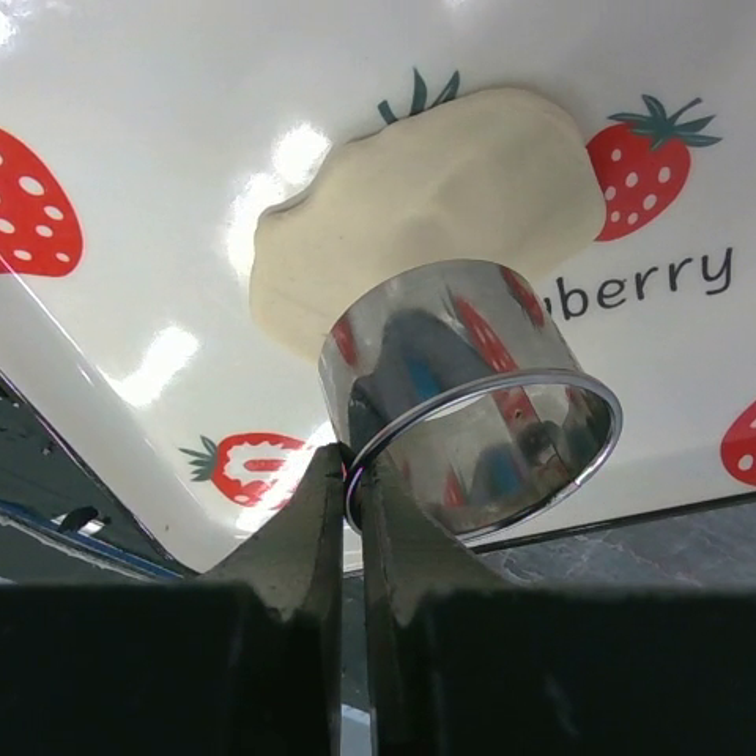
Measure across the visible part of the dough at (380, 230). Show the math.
True size ≈ 10.0 cm
Edges: (250, 277), (587, 156)
Size in pixels = √((587 − 250)² + (277 − 156)²) = 358 px
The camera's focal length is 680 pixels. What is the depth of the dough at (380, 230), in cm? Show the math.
Distance = focal length × true size ÷ size in pixels = 680 × 10.0 ÷ 358 = 19.0 cm
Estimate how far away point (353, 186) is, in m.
0.185
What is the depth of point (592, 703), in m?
0.030
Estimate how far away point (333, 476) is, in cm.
12.0
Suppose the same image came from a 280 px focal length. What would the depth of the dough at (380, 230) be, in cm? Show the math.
Distance = focal length × true size ÷ size in pixels = 280 × 10.0 ÷ 358 = 7.8 cm
